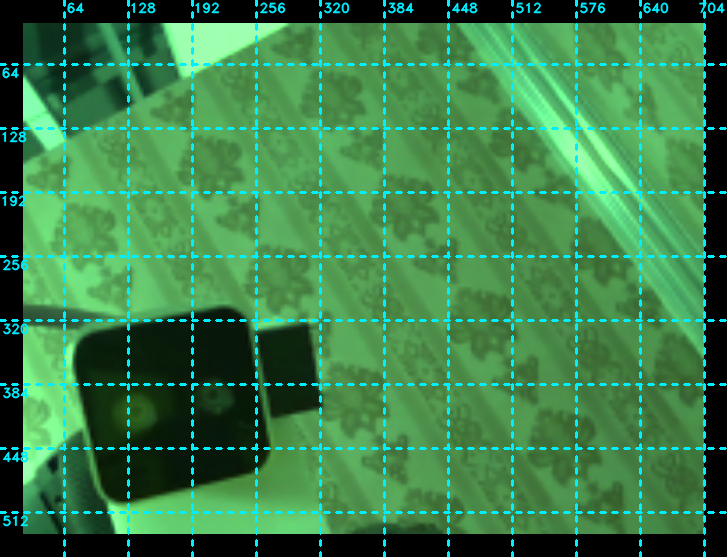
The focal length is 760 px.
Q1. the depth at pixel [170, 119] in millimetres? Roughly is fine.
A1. ~774 mm

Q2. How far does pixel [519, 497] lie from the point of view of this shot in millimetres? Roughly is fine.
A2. ~683 mm

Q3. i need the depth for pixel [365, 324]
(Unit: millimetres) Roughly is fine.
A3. ~724 mm

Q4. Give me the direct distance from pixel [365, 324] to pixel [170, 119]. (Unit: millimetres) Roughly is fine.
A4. ~288 mm

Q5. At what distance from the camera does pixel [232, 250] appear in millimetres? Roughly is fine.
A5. ~738 mm

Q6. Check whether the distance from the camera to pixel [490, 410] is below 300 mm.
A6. no

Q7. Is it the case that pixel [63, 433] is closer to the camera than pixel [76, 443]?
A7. no

